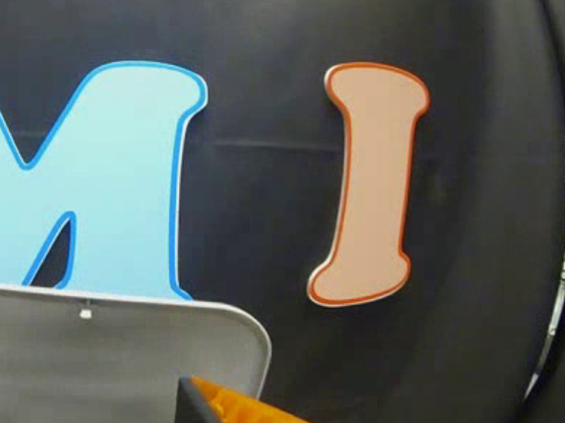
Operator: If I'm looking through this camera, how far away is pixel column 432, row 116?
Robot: I'd say 57.4 centimetres.
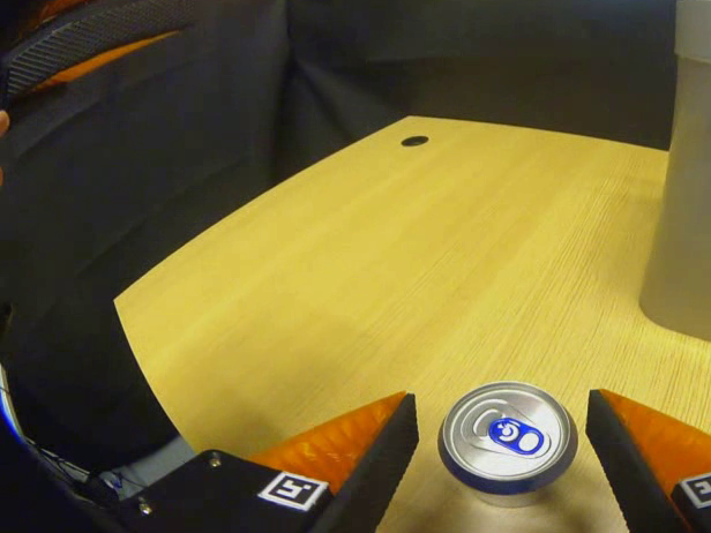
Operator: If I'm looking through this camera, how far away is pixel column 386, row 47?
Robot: I'd say 69.6 centimetres.
